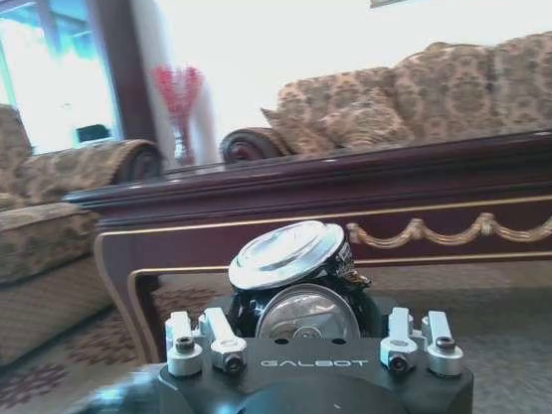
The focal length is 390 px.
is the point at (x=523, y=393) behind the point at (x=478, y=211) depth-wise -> yes
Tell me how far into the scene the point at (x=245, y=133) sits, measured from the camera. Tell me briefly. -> I'd estimate 199.7 cm.
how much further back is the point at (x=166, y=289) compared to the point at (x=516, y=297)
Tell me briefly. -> By about 57.6 cm.
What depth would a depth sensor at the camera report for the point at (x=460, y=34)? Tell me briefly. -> 237.7 cm from the camera.
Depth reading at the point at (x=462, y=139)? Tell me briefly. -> Maybe 59.9 cm.
